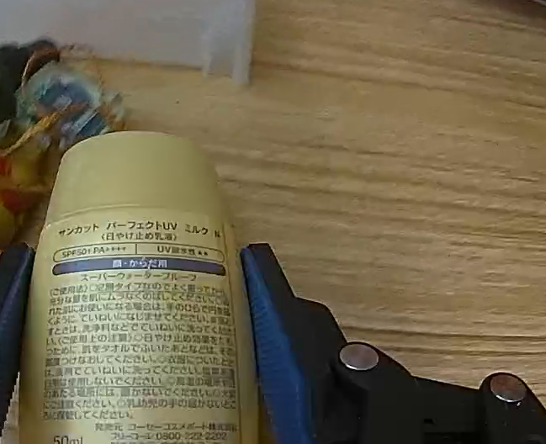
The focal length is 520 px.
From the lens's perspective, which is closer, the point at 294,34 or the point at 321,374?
the point at 321,374

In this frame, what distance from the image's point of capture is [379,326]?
147mm

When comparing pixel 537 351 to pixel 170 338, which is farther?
pixel 537 351

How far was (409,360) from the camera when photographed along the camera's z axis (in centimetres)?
14.2

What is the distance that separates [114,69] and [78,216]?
0.115 meters

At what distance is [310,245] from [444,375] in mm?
58

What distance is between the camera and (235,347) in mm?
97

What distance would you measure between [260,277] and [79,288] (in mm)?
36

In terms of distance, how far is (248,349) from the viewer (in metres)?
0.100

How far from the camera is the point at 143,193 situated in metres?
0.103

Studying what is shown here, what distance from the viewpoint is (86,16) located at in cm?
17.7

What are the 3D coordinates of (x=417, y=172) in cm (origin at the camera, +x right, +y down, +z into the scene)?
(5.2, -1.6, 18.0)

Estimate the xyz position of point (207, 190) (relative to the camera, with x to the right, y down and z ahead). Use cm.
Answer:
(-1.4, -0.7, 11.2)

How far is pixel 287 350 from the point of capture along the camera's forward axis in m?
0.088

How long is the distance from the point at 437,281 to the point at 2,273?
0.123m

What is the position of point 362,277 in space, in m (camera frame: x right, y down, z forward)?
(0.027, 0.017, 0.155)

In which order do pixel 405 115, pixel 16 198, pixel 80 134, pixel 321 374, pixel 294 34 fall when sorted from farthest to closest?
pixel 294 34 > pixel 405 115 > pixel 80 134 > pixel 16 198 > pixel 321 374

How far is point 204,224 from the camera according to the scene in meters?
0.105

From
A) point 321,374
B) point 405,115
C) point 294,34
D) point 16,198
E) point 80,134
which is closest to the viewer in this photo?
point 321,374

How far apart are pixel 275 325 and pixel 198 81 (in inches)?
5.02

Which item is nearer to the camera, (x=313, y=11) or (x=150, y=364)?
(x=150, y=364)

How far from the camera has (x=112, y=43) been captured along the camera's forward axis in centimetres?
18.8

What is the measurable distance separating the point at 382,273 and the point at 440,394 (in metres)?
0.073
